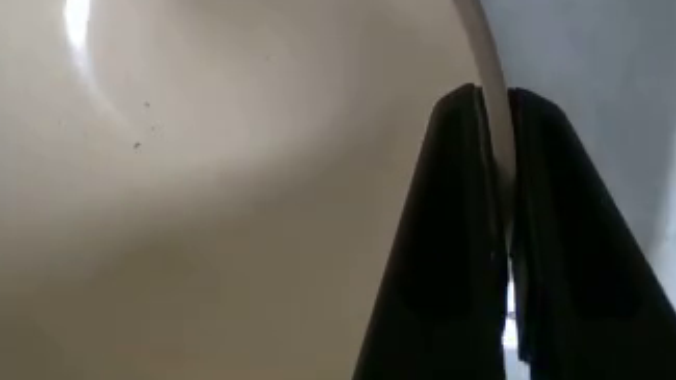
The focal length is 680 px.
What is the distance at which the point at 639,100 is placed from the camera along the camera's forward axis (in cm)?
58.8

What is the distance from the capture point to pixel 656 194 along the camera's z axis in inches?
24.16

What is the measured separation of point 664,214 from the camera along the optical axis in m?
0.62

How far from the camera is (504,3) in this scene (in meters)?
0.57

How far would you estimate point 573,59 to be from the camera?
58.4 cm

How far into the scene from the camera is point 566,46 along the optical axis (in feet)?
1.91

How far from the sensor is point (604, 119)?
597 millimetres
